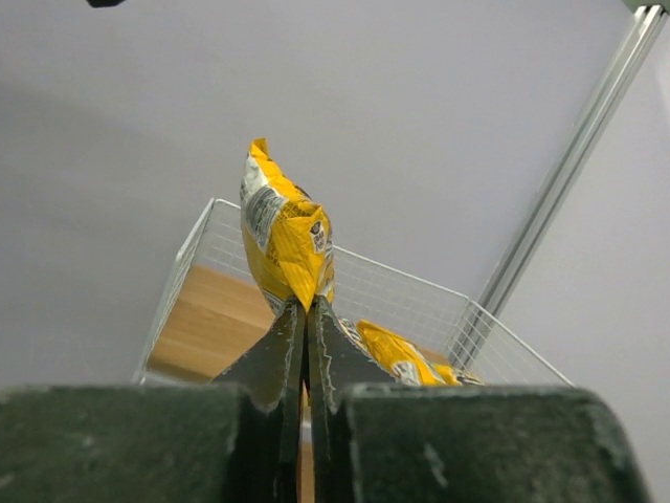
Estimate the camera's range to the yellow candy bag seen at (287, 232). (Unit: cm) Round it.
13 cm.

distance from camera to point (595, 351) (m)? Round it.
0.65 m.

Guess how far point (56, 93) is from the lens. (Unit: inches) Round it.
16 in.

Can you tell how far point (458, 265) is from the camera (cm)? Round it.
73 cm.

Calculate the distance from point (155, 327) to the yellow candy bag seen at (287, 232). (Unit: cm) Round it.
20 cm.

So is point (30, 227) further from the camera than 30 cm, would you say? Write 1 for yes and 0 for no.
1

